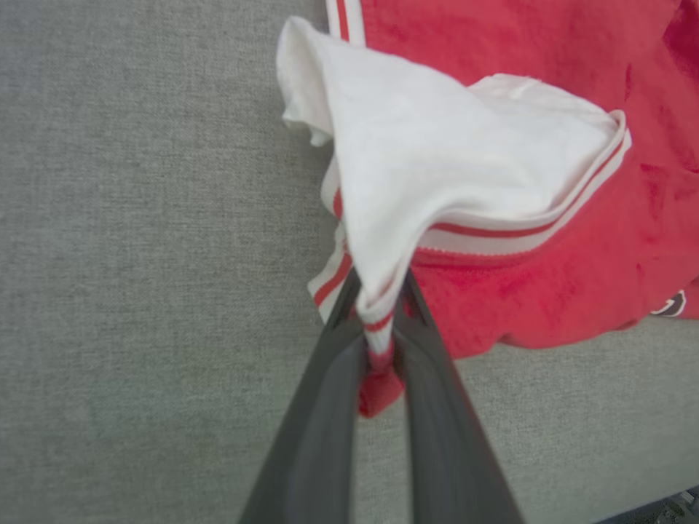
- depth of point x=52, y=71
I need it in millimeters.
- 125mm.
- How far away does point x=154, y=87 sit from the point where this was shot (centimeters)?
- 13.1cm, roughly.
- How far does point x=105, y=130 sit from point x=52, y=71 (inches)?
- ~1.1in
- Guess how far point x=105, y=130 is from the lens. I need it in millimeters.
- 127mm or so.
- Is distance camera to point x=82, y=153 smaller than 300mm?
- yes
